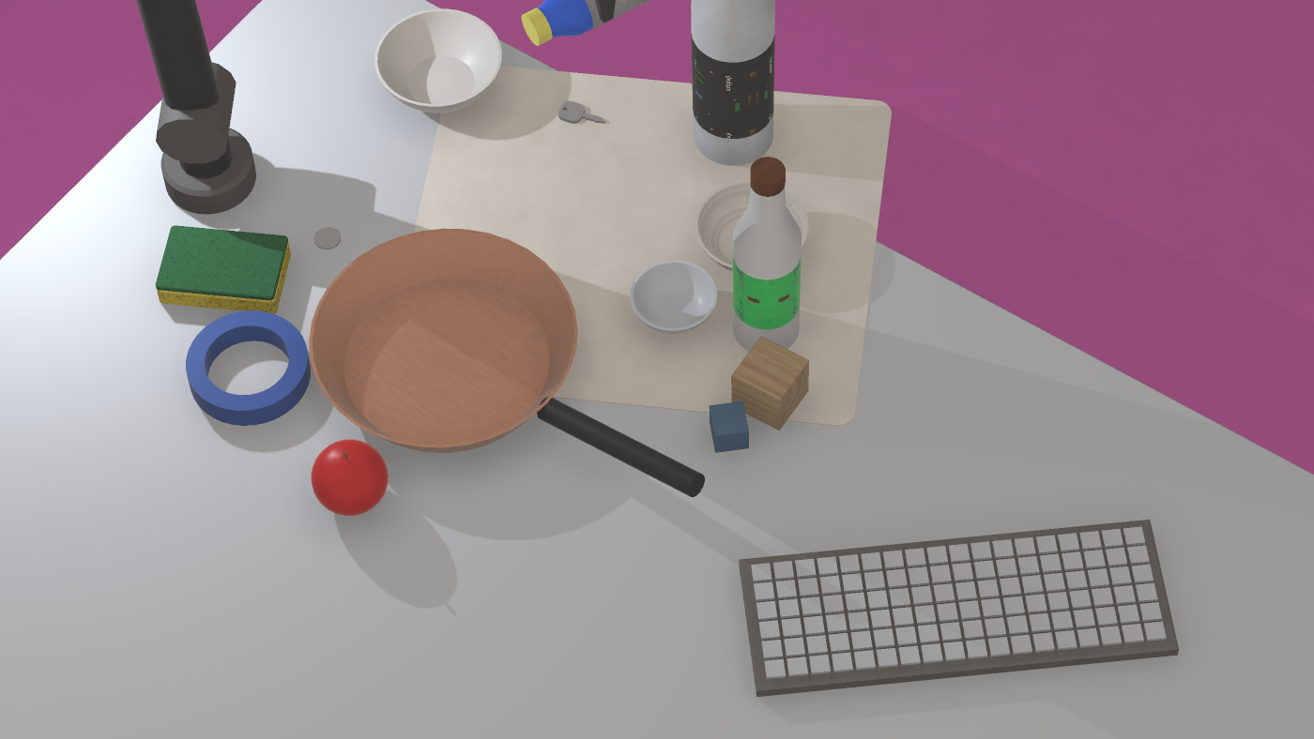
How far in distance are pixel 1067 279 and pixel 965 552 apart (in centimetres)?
114.5

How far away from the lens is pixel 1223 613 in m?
2.746

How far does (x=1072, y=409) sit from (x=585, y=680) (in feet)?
1.668

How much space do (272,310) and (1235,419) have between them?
1300 millimetres

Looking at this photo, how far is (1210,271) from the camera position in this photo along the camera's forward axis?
385.8 centimetres

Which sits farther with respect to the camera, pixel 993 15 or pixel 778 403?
pixel 993 15

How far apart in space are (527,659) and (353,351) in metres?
0.359

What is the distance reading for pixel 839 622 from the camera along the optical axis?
2.729m

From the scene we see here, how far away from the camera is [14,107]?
13.262 ft

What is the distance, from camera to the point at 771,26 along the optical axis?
2901mm

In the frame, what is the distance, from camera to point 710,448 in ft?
9.359

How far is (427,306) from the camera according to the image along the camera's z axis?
2.942m

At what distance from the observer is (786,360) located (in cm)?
284.3

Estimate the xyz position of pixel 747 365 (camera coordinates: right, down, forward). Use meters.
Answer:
(0.080, -0.004, 2.841)

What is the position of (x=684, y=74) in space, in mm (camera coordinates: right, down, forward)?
(35, -371, 4050)

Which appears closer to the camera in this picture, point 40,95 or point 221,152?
point 221,152

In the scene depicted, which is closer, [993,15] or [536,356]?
[536,356]
